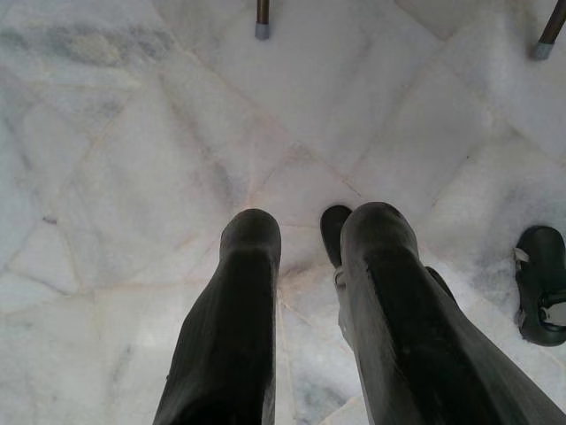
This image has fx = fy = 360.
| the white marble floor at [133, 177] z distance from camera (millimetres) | 652 |
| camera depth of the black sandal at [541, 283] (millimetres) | 549 |
